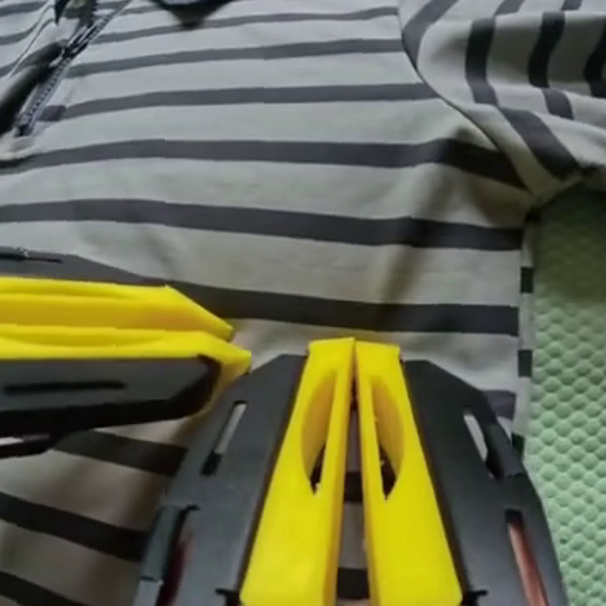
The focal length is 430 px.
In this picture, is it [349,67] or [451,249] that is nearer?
[451,249]

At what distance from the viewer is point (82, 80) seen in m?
0.232

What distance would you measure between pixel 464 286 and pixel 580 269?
5.4 cm

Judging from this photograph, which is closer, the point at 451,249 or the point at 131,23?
the point at 451,249

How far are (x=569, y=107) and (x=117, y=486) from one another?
24.5cm

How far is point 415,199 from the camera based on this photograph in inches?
6.23

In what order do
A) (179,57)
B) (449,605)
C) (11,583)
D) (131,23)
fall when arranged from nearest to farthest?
(449,605), (11,583), (179,57), (131,23)

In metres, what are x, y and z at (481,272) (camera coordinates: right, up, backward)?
(0.064, 0.013, -0.146)

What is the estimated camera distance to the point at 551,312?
14.7 cm

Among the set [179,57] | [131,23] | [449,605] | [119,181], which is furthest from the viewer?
[131,23]

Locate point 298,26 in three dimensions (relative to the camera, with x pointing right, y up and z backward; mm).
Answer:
(-7, 153, -216)

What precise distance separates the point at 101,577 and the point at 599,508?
7.59 inches

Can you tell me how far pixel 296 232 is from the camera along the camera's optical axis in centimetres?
16.4

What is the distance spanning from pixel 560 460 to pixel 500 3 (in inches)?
10.26

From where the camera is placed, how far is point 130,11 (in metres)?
0.261

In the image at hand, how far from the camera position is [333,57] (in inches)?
7.78

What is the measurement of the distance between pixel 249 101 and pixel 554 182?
0.141 metres

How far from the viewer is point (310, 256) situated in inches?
6.28

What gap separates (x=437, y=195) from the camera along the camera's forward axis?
0.157 meters

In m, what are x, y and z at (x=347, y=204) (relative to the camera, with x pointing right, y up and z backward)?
(0.017, 0.038, -0.164)

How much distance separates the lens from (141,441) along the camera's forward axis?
14.6 cm

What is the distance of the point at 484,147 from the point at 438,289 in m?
0.061
